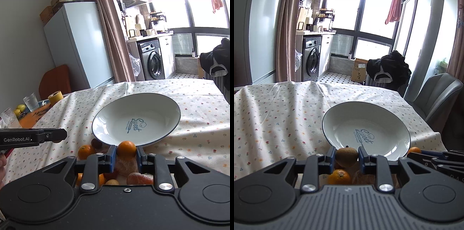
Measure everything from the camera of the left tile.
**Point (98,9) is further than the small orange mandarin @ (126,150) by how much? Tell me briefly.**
My estimate is 0.872 m.

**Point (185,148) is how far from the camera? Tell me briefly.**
Somewhere near 0.221 m.

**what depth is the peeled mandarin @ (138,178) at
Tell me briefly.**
Roughly 0.183 m.

